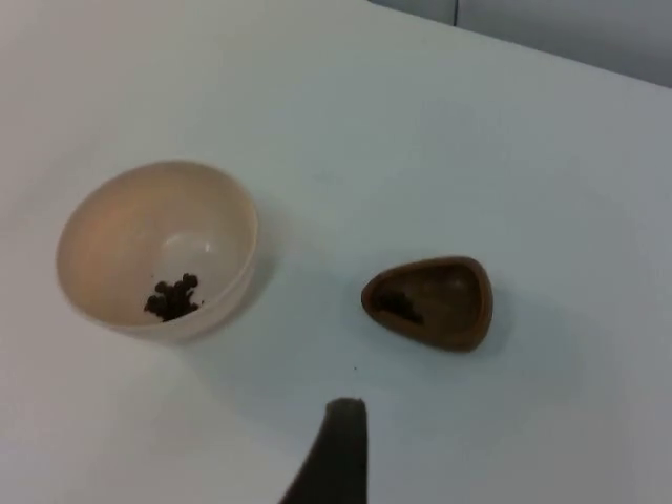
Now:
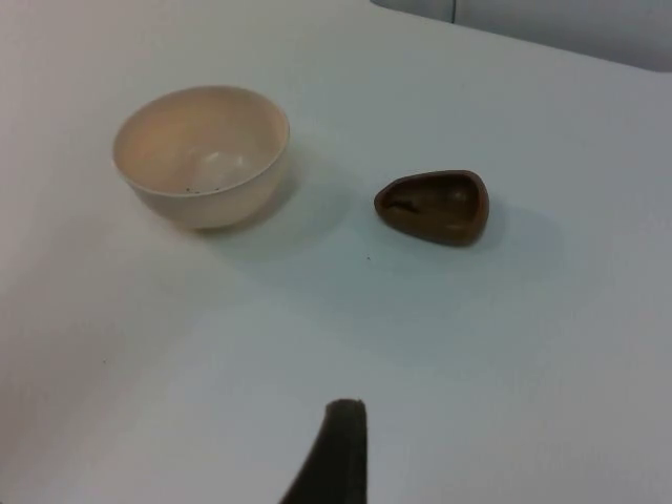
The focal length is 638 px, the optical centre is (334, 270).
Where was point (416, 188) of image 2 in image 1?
[408, 278]
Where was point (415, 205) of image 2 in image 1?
[408, 297]
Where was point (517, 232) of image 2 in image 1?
[526, 329]
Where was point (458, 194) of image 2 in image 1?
[457, 282]
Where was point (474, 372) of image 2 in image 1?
out of view
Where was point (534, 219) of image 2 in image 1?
[546, 310]
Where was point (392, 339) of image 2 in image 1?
[385, 487]
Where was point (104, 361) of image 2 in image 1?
out of view
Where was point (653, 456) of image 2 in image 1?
out of view
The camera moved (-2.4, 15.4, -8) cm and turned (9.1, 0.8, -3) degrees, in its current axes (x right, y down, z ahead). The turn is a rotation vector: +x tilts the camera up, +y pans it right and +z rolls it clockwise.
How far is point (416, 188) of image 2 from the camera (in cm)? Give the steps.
In image 1: (408, 278)
Lens distortion: small
With the camera's turn undone = (408, 278) rotated by (-9.1, -0.8, 3) degrees = (397, 384)
Parallax in y = 384 − 188 = 196 px
Pixels from centre = 384 − 270 = 114 px
Depth = (focal length × move down − pixels from centre × move ahead) / parallax = (638 × 15.4 − 114 × (-8)) / 196 = (9825.2 − (-912)) / 196 = 10737.2 / 196 = 54.8 cm
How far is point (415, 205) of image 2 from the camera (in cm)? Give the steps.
In image 1: (408, 297)
Lens distortion: small
With the camera's turn undone = (408, 297) rotated by (-9.1, -0.8, 3) degrees = (396, 404)
Parallax in y = 404 − 205 = 199 px
Pixels from centre = 404 − 270 = 134 px
Depth = (focal length × move down − pixels from centre × move ahead) / parallax = (638 × 15.4 − 134 × (-8)) / 199 = (9825.2 − (-1072)) / 199 = 10897.2 / 199 = 54.8 cm
